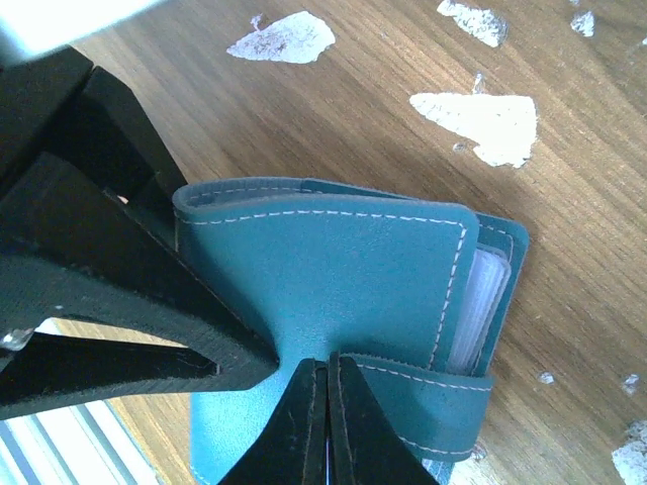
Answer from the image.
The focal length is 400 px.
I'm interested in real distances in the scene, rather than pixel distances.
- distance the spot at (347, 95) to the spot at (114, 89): 2.4 inches
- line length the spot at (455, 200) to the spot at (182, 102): 3.9 inches
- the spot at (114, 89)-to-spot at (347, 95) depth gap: 1.3 inches
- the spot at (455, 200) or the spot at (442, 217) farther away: the spot at (455, 200)
